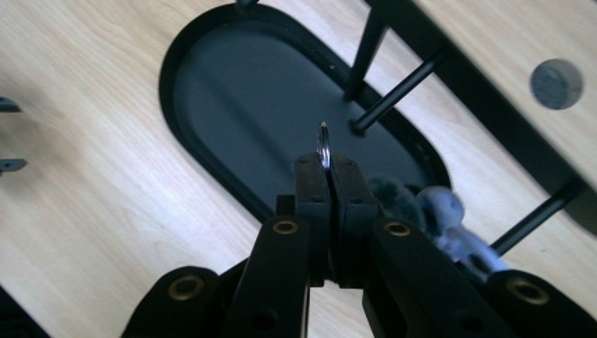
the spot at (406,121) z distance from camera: 28.5 centimeters
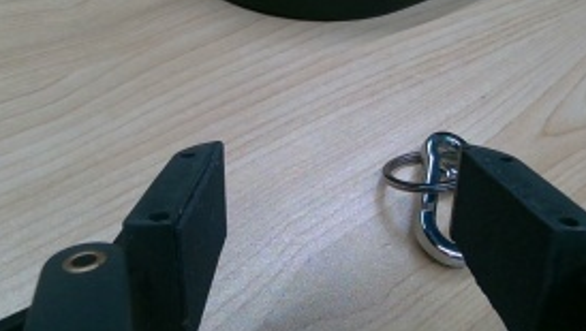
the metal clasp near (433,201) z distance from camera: 14.6 centimeters
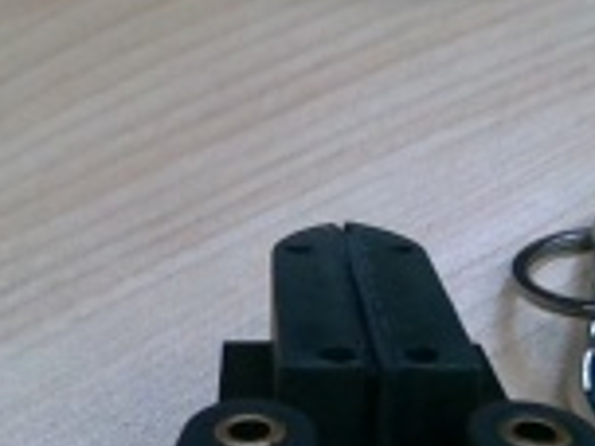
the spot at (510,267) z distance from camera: 15.2 centimeters
